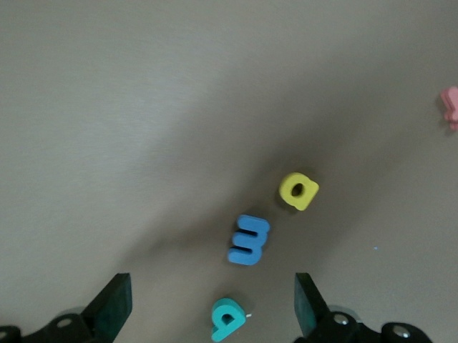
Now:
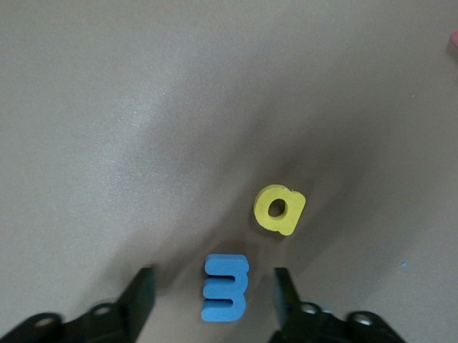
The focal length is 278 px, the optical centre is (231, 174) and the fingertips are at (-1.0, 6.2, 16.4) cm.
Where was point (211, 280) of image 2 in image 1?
[239, 233]
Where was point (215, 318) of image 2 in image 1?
[237, 260]
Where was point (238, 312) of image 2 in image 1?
[255, 259]
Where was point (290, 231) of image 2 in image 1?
[303, 208]
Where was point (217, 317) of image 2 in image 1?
[239, 260]
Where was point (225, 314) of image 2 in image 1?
[245, 259]
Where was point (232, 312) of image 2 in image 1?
[251, 258]
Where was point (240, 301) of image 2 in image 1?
[258, 251]
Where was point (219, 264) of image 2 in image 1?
[248, 222]
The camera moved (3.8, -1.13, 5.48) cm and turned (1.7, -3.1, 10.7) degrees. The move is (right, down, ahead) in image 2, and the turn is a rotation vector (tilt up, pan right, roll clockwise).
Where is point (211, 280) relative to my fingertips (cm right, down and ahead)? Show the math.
Same point in image 1: (239, 233)
Lens distortion: small
Without the rotation = (239, 233) rotated by (-1.7, 3.1, -10.7) degrees = (266, 238)
Shift in x = 266 − 211 = 55 px
Pixels from centre = 266 − 231 = 35 px
Depth = (focal length × move right − pixels from centre × move ahead) ÷ shift = (278 × 3.8 − 35 × 5.48) ÷ 55 = (1056.4 − 191.8) ÷ 55 = 864.6 ÷ 55 = 15.7 cm
Right of the camera = (x − centre x) × depth ÷ focal length = (211 − 231) × 15.7 ÷ 278 = -1.1 cm
Down from the camera = (y − centre y) × depth ÷ focal length = (280 − 174) × 15.7 ÷ 278 = 6.0 cm
From the fingertips = (right, down, depth) − fingertips = (-1.1, 6.0, 15.7) − (-1.0, 6.2, 16.4) = (-0.1, -0.2, -0.7) cm
Between the fingers? yes
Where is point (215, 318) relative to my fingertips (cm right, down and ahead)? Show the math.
Same point in image 1: (237, 260)
Lens distortion: small
Without the rotation = (237, 260) rotated by (-1.7, 3.1, -10.7) degrees = (269, 265)
Shift in x = 269 − 215 = 54 px
Pixels from centre = 269 − 231 = 38 px
Depth = (focal length × move right − pixels from centre × move ahead) ÷ shift = (278 × 3.8 − 38 × 5.48) ÷ 54 = (1056.4 − 208.24) ÷ 54 = 848.16 ÷ 54 = 15.7 cm
Right of the camera = (x − centre x) × depth ÷ focal length = (215 − 231) × 15.7 ÷ 278 = -0.9 cm
Down from the camera = (y − centre y) × depth ÷ focal length = (318 − 174) × 15.7 ÷ 278 = 8.1 cm
From the fingertips = (right, down, depth) − fingertips = (-0.9, 8.1, 15.7) − (-1.0, 6.2, 16.4) = (0.1, 1.9, -0.7) cm
Between the fingers? no
